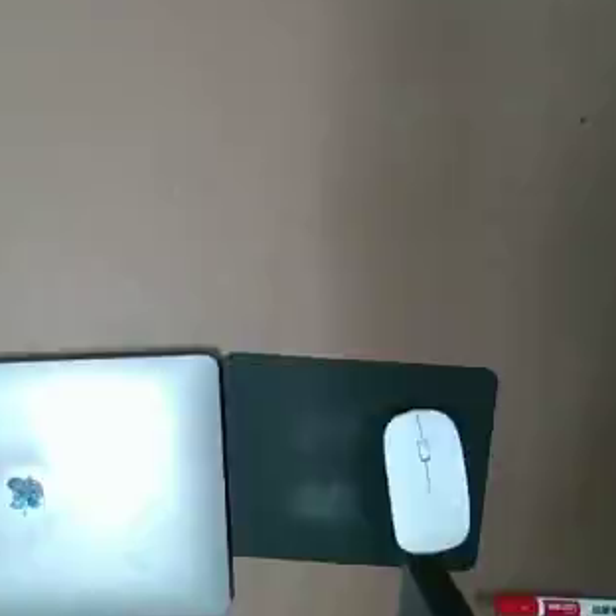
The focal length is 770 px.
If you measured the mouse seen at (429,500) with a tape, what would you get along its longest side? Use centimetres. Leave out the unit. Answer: 11.1
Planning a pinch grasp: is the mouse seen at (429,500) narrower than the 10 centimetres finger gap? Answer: yes
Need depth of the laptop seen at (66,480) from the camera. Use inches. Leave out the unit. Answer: 23.3
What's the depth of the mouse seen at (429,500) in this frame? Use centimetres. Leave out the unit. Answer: 56.7
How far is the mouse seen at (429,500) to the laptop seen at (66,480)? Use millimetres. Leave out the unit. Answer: 275
